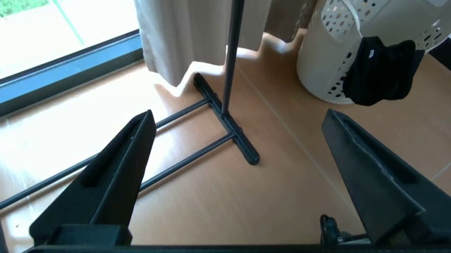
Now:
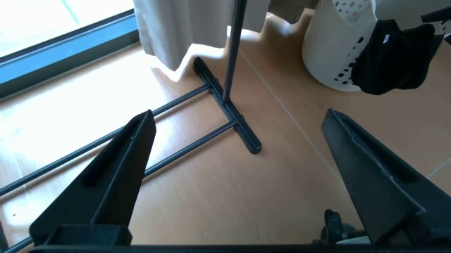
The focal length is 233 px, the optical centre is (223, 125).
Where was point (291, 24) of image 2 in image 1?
[286, 43]
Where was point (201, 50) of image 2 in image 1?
[202, 68]
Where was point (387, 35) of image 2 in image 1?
[372, 50]
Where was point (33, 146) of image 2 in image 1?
[38, 158]
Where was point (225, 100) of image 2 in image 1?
[223, 113]
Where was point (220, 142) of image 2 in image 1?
[220, 153]
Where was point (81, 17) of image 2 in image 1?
[86, 39]
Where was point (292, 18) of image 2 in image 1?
[287, 37]
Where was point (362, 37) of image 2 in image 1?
[350, 53]
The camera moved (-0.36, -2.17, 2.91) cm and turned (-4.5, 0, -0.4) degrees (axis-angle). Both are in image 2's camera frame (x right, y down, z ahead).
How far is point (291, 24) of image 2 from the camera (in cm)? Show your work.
In image 1: (286, 43)
Lens distortion: small
Corrected for the turn = (286, 43) rotated by (4.5, 0, 0.4) degrees = (289, 22)
Parallax in x = 289 - 291 = -2 px, too small to triangulate
Estimated depth ≈ 97.5 cm
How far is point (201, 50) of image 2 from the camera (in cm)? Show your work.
In image 1: (202, 68)
Lens distortion: small
Corrected for the turn = (202, 68) rotated by (4.5, 0, 0.4) degrees = (202, 48)
Parallax in y = 48 - 50 = -2 px, too small to triangulate
Estimated depth ≈ 88.4 cm
